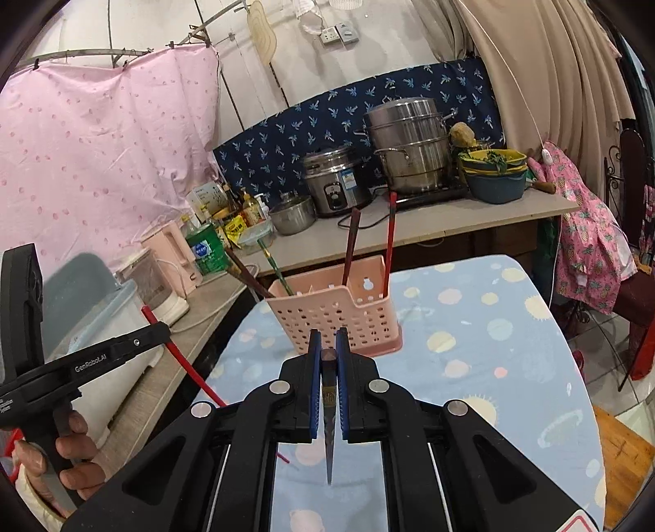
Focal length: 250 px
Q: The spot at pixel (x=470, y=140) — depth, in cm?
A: It's roughly 74.4 cm from the lens.
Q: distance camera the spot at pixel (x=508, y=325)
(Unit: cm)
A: Maybe 32.9 cm.
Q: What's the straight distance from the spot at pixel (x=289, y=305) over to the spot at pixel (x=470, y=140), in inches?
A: Around 34.9 in, point to point.
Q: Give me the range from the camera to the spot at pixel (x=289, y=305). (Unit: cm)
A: Around 37.3 cm.
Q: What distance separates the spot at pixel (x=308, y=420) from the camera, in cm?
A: That's 6.7 cm.
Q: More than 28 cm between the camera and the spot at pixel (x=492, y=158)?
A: Yes.
